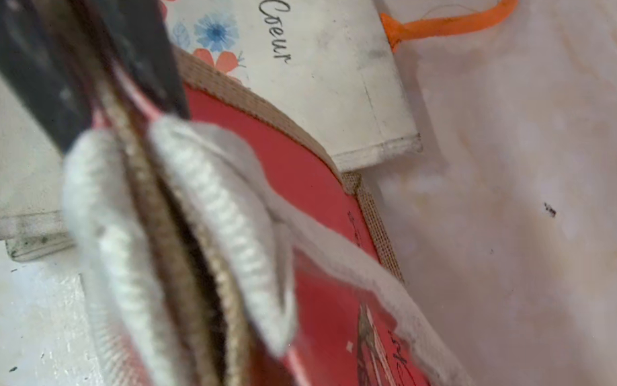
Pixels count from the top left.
The nearer to the camera, of the point at column 238, row 5 and the point at column 66, row 152, is the point at column 66, row 152.
Between the point at column 40, row 348 and the point at column 510, row 46, the distance is 15 in.
The point at column 556, row 343 appears at a camera distance of 11 in.
The point at column 40, row 348 has a depth from the camera of 12 in.
Relative to the camera, the point at column 380, row 17 sits at a depth of 14 in.
The camera is separated from the point at column 510, row 46 by 14 in.
The distance from the camera to the point at column 219, row 188 is 3 in.
